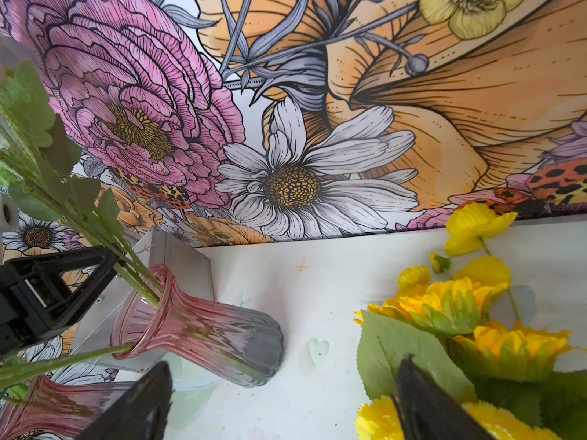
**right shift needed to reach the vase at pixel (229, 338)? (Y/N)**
N

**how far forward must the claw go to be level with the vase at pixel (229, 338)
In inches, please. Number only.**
6.5

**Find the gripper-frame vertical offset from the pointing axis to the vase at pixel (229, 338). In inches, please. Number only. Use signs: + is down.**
6.8

